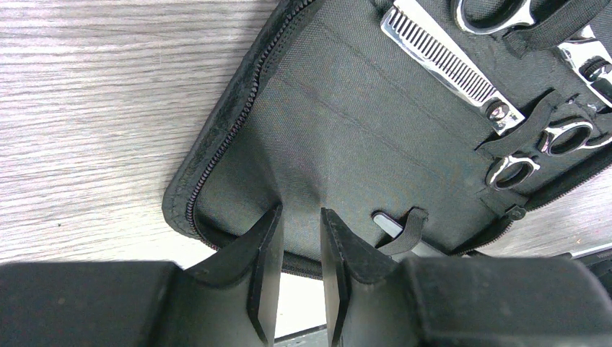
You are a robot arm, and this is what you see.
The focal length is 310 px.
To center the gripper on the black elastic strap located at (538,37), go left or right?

right

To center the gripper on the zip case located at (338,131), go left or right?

right

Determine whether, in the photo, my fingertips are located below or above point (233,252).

above

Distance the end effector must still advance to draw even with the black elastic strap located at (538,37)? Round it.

3 centimeters

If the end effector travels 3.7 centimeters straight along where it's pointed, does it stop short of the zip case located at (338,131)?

no

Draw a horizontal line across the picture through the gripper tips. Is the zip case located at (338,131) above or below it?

above

